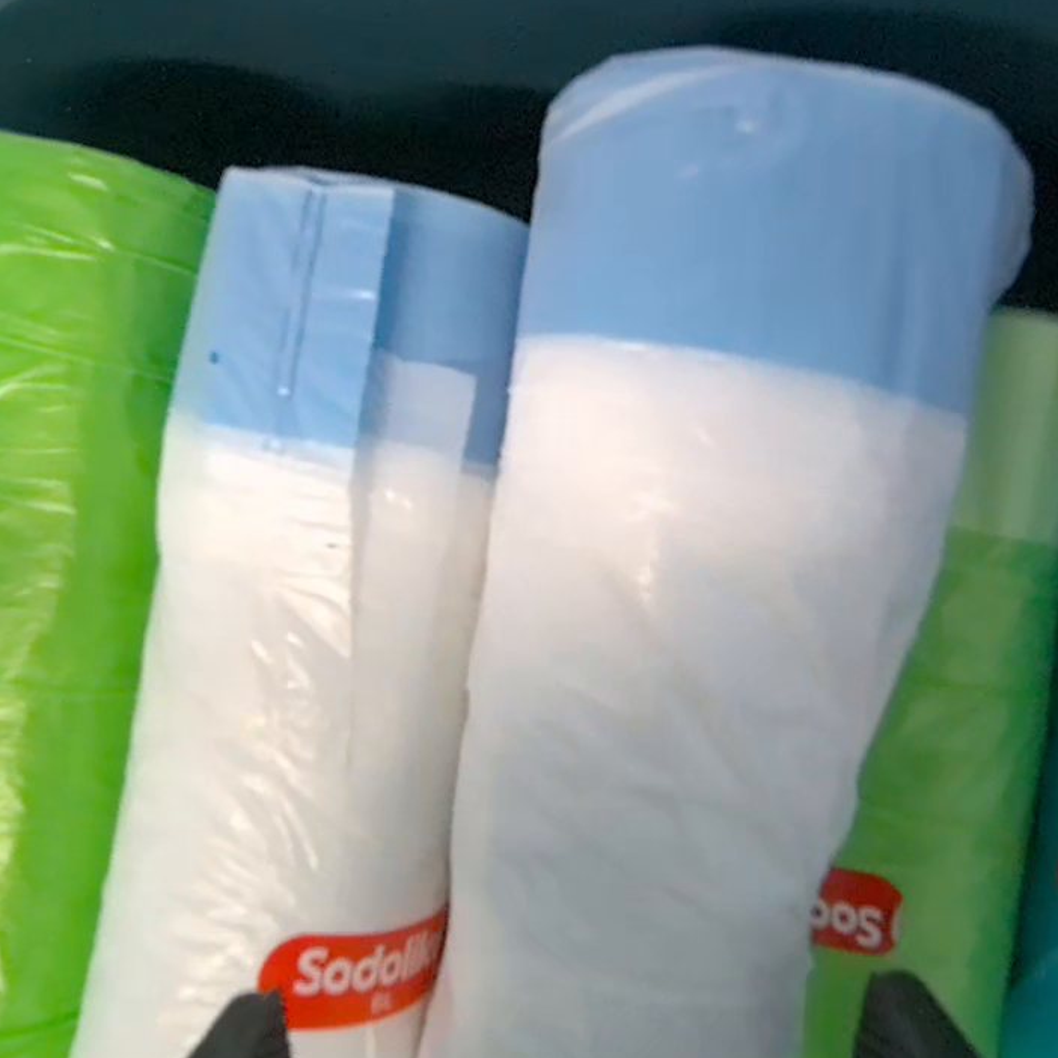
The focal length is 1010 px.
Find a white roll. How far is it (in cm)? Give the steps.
Pixel: (342, 373)
Endpoints: (126, 778), (446, 832)
Span in pixels = sqrt((446 - 126)^2 + (832 - 778)^2) = 325 px
True span ≈ 3.9 cm
Depth = focal length * true span / span in pixels = 1010 * 3.9 / 325 = 12.1 cm
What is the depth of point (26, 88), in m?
0.159
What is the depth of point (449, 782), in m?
0.114
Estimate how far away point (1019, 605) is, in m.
0.124
